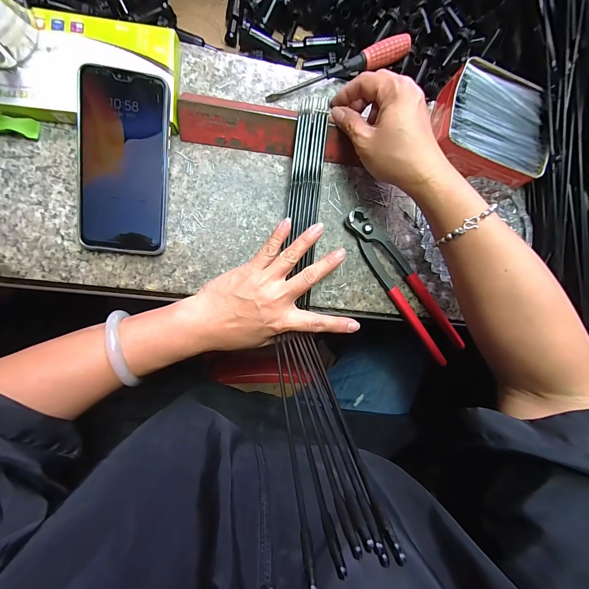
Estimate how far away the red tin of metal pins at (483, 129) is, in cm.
31.6
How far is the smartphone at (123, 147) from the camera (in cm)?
25.9
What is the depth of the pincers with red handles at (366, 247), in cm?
31.8
